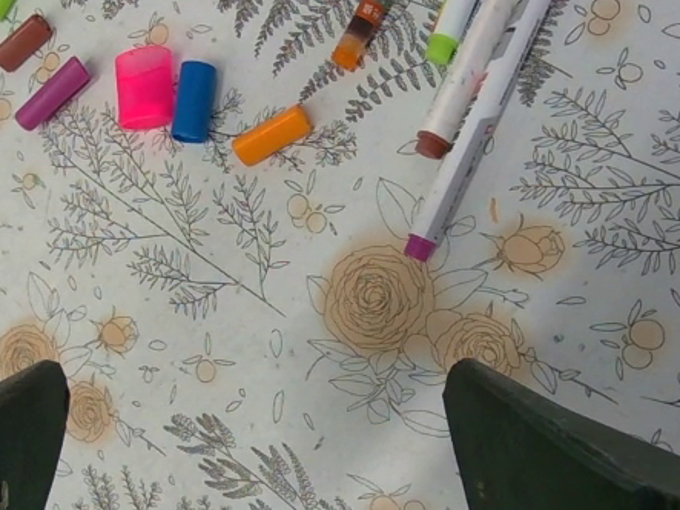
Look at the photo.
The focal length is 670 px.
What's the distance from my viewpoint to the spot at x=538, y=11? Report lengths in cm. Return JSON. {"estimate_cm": 23.8}
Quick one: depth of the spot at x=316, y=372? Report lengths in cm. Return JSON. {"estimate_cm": 25.4}
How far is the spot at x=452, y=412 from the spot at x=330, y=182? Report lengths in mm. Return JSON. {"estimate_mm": 131}
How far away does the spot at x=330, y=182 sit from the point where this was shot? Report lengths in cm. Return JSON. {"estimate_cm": 26.1}
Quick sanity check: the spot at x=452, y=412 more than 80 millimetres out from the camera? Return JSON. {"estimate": true}
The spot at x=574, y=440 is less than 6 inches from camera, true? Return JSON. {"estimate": true}
